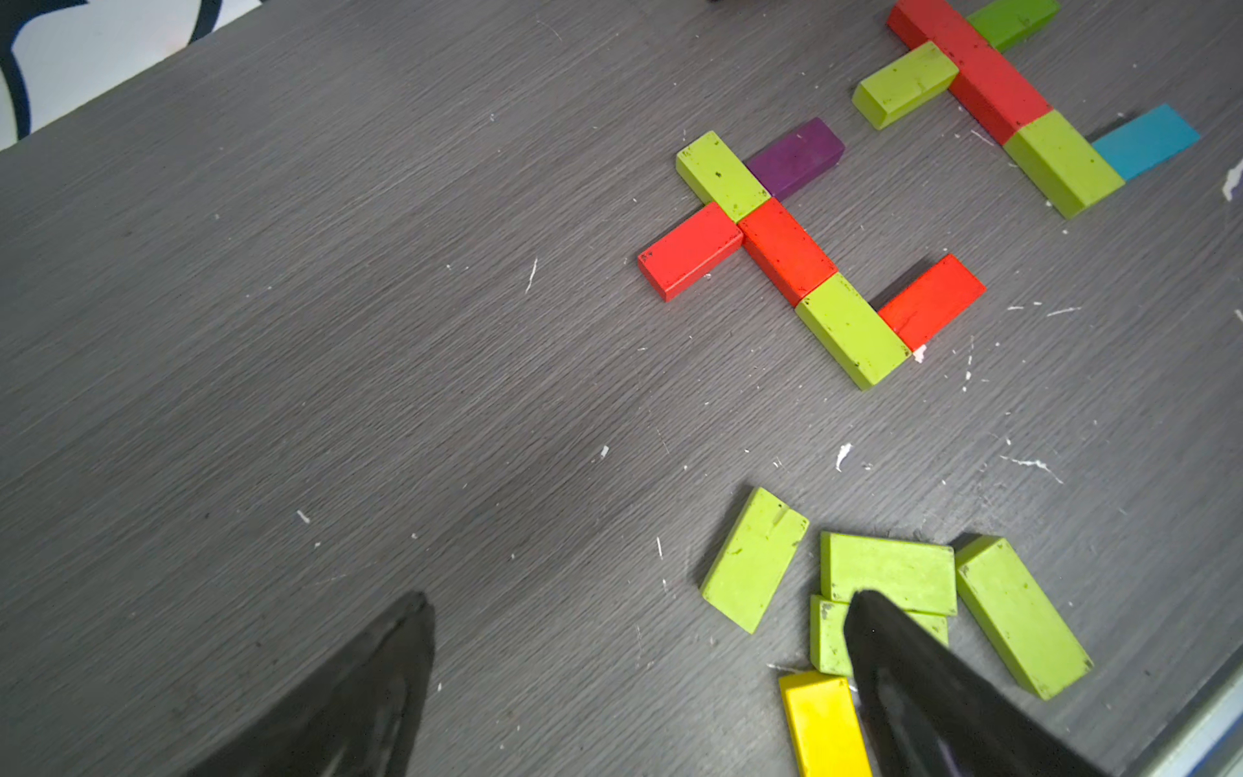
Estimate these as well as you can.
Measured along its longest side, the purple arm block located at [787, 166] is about 5.7cm.
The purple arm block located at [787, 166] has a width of 3.2cm.
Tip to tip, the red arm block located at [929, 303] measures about 5.7cm.
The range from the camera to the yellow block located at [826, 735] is 19.7cm.
